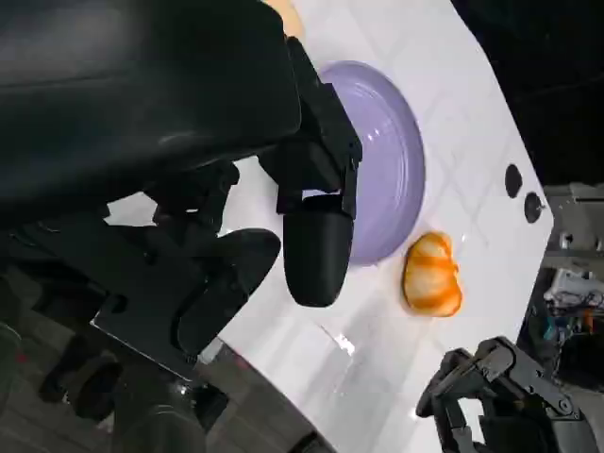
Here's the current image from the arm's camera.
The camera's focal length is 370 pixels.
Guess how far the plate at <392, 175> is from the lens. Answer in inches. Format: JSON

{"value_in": 16.5}

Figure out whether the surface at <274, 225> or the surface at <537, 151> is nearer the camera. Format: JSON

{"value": "surface at <274, 225>"}

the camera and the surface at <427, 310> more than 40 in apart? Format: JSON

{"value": false}

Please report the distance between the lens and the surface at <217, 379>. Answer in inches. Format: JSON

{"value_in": 43.2}

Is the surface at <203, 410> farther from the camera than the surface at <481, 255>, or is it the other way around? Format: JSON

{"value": "surface at <203, 410>"}

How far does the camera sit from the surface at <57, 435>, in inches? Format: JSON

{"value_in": 34.5}

